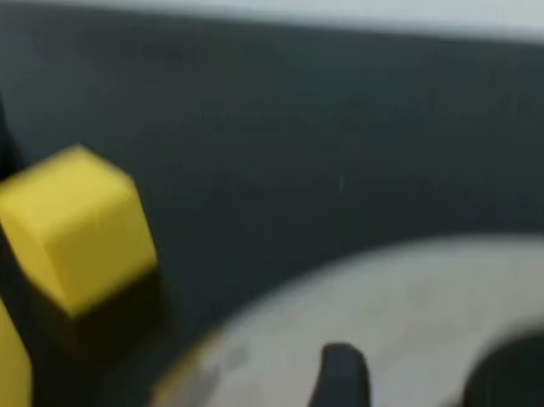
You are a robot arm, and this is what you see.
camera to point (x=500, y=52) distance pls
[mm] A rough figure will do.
344 millimetres
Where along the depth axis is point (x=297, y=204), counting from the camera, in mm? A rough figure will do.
262 millimetres
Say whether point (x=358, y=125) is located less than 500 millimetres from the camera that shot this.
yes
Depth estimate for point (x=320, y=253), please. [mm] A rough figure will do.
242 millimetres
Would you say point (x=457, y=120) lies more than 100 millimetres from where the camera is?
yes
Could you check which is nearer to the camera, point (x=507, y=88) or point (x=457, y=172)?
point (x=457, y=172)
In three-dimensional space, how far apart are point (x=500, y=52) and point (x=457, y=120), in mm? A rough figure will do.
66 millimetres
